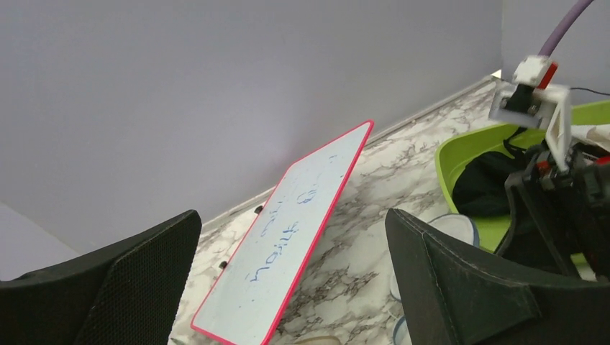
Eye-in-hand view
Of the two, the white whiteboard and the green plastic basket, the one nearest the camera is the white whiteboard.
